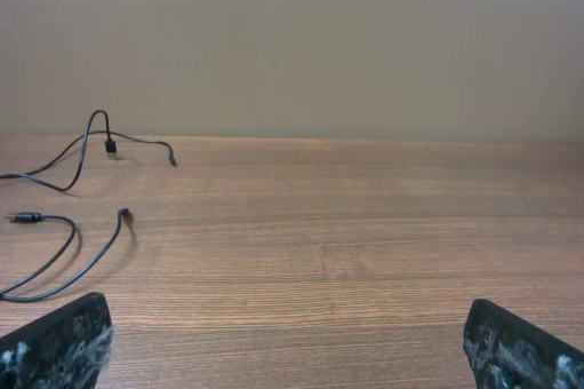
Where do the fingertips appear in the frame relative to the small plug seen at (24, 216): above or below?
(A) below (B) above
(A) below
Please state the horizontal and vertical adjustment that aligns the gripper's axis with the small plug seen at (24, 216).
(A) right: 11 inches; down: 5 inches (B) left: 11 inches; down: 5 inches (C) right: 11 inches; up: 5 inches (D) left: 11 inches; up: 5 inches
(B) left: 11 inches; down: 5 inches
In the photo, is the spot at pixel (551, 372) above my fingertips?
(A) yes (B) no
(B) no
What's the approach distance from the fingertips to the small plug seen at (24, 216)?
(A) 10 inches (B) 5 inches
(A) 10 inches
